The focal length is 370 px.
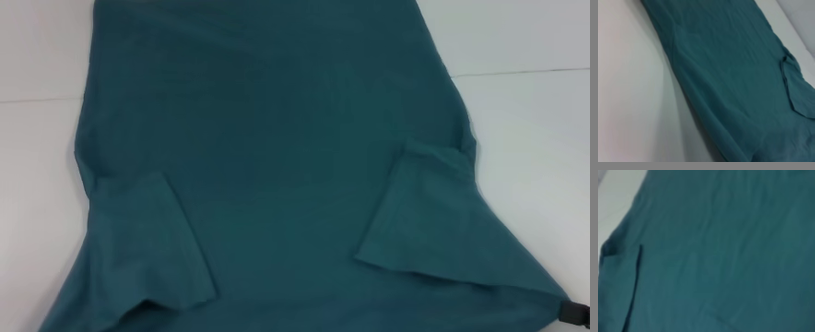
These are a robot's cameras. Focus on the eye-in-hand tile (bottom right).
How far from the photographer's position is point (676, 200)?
1.965ft

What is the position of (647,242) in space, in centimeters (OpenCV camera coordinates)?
(-9.4, -1.4, 59.1)

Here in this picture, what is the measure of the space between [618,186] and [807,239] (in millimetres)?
693

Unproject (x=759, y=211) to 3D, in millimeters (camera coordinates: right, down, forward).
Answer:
(60, -44, 411)

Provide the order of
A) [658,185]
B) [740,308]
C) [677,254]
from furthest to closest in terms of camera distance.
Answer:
[658,185] > [677,254] > [740,308]

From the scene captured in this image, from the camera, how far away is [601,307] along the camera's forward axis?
0.57 metres

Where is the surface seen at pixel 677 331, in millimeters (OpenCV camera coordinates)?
(-31, 87, 404)

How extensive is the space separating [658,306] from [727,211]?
0.473 feet

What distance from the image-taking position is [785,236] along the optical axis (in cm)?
35.8

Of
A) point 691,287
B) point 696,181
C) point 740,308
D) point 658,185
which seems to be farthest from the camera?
point 658,185

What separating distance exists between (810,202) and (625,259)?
1.150 ft

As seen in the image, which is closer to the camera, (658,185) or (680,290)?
(680,290)

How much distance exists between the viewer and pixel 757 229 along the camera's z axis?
39.6 centimetres

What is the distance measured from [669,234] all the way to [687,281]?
4.86 inches

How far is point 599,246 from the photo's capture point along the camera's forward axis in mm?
775

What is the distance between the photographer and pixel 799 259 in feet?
1.08

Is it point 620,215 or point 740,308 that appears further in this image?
point 620,215

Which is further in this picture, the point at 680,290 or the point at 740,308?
the point at 680,290

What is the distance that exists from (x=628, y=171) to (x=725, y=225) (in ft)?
1.86

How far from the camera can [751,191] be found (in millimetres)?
446

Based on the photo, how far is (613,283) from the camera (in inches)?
23.49

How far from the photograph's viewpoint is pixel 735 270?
0.39 m

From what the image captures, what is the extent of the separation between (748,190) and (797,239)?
129mm
